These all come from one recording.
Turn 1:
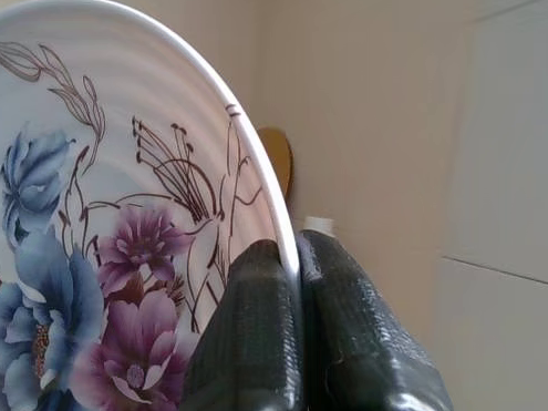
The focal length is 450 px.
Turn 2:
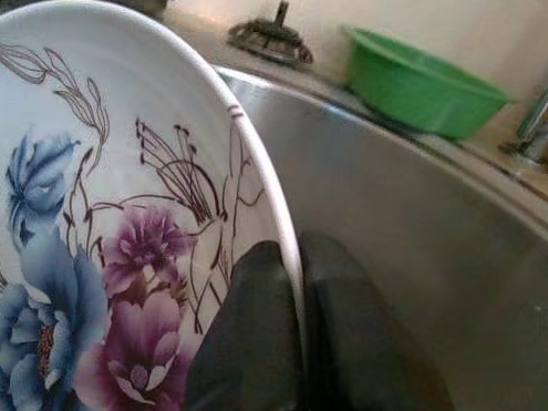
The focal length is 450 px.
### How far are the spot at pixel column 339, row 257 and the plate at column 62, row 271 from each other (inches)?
~4.0 in.

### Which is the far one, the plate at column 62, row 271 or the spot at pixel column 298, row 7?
The spot at pixel column 298, row 7.

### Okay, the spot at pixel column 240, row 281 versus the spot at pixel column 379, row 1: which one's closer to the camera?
The spot at pixel column 240, row 281.

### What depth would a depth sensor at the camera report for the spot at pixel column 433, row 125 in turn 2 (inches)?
~14.1 in.

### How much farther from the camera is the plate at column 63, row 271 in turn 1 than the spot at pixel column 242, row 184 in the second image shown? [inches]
1.4 in.

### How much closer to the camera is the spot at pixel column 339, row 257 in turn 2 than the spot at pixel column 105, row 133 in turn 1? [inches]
2.5 in.

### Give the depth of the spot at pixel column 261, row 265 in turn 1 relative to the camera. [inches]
~3.0 in.

